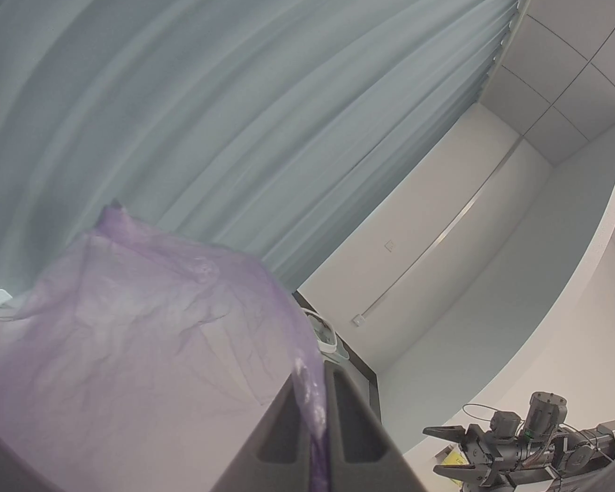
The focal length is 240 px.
What's the distance to pixel (322,49) from the camera position in inches? Round it.
=> About 19 in from the camera.
From this vantage point, how far off is pixel (457,74) in inches? Round it.
=> Approximately 42 in.
Looking at this photo, is pixel (361,258) or pixel (227,130) farther from where the picture was taken?
=> I'd go with pixel (361,258).
How far does pixel (483,91) lie from the point of view of this shot in inches? Round it.
=> It's 68 in away.
